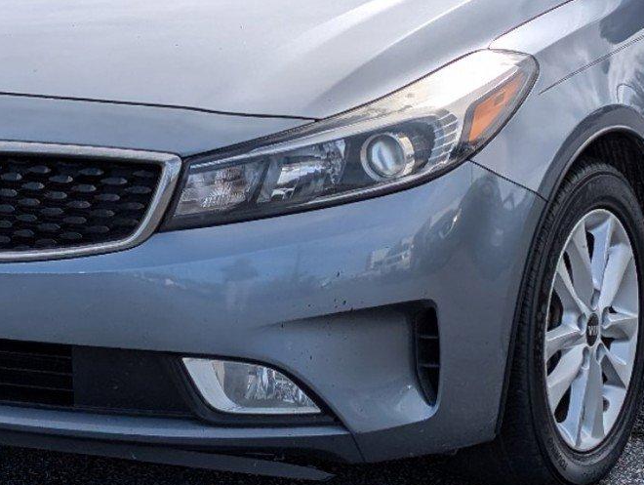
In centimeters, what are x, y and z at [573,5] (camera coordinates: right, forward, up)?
(52, 413, 49)

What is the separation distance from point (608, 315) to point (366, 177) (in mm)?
827

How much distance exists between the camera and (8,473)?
14.0ft

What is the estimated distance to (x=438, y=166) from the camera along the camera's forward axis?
143 inches

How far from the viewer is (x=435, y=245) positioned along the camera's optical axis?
3.59m

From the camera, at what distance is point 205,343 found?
3.54 meters

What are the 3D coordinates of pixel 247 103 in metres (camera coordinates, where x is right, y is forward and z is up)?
(-0.14, 3.64, 0.25)

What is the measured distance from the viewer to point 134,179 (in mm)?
3580

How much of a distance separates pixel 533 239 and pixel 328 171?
0.46 metres

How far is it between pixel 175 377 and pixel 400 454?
0.46 meters

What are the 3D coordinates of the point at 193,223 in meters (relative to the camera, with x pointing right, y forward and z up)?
(-0.23, 3.55, 0.03)

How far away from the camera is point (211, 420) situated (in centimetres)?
362

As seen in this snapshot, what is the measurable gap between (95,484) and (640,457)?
119 centimetres

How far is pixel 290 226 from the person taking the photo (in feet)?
11.6

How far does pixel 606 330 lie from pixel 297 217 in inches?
36.4

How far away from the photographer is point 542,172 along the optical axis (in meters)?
3.79

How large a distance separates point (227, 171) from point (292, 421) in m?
0.47

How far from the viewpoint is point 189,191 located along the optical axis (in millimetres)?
3558
